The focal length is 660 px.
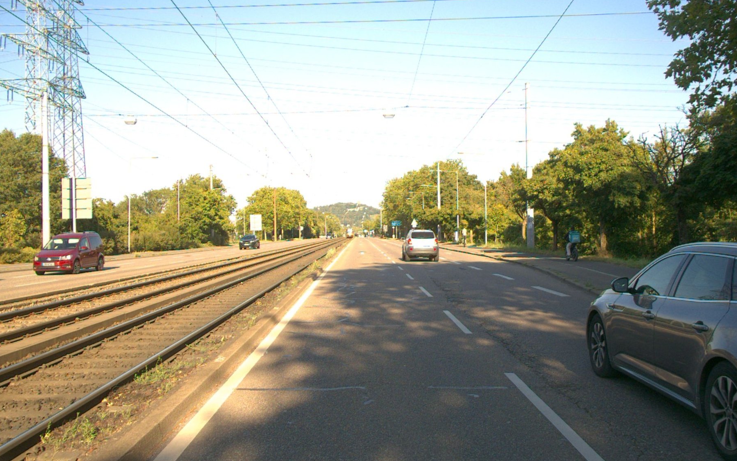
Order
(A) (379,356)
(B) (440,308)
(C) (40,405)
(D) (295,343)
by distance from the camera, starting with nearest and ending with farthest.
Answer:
(C) (40,405)
(A) (379,356)
(D) (295,343)
(B) (440,308)

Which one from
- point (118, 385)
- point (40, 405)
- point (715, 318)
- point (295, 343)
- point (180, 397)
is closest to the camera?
point (715, 318)

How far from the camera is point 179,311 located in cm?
1453

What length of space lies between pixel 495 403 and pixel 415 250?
94.1 feet

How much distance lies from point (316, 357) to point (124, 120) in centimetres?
3317

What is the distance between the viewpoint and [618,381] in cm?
673

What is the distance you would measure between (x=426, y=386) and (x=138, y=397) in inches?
116

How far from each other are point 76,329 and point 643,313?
9.35m

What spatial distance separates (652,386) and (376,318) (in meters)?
6.65

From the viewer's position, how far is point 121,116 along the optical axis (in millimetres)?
38267

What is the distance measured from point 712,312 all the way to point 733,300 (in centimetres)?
19

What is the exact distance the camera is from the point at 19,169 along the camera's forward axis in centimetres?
5583

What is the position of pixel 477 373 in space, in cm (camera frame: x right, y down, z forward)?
(123, 154, 744)

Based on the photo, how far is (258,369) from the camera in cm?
786

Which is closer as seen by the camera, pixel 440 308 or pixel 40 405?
pixel 40 405

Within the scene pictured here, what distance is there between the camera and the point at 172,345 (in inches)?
405

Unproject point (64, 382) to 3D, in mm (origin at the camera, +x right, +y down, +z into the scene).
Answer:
(-3619, 1723, 7934)

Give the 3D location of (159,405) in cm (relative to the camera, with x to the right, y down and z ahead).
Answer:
(-204, 163, 650)

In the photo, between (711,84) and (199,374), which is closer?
(199,374)

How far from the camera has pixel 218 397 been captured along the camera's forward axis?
6338 mm

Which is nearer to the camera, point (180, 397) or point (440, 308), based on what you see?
point (180, 397)

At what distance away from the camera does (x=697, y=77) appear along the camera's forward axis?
37.4 ft

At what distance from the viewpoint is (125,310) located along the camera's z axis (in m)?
15.5
